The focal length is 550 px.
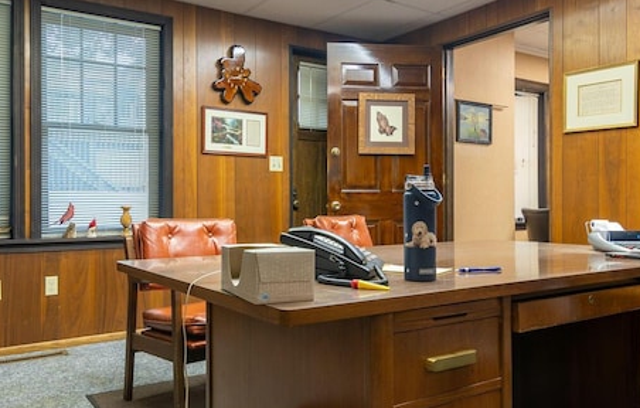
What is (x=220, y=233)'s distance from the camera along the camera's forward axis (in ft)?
8.69

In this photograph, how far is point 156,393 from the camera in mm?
2623

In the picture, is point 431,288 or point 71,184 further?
point 71,184

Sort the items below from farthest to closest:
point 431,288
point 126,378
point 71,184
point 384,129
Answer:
point 384,129 > point 71,184 > point 126,378 > point 431,288

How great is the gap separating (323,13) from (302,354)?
3413 millimetres

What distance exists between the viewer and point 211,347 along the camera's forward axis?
5.70 feet

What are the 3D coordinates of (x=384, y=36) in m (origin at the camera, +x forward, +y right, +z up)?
(4.86, 0.57, 1.49)

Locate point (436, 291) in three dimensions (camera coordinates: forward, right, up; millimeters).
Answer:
(1242, 258, -192)

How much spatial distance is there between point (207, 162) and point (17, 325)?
5.46 ft

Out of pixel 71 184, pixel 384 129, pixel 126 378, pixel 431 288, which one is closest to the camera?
pixel 431 288

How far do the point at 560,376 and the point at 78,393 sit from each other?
212 cm

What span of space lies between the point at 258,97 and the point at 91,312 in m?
2.01

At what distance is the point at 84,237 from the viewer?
3609 mm

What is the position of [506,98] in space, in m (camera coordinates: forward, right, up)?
(5.42, 1.80, 1.03)

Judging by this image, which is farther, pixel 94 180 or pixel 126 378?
pixel 94 180

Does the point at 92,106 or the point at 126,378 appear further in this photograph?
the point at 92,106

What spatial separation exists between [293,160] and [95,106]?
5.33 feet

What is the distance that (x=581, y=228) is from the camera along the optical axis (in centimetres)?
359

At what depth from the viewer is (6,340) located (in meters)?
3.33

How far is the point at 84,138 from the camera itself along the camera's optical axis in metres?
3.69

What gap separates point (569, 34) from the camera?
3.60 meters

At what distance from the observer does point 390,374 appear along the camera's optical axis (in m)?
1.19

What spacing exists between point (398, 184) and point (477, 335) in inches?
124
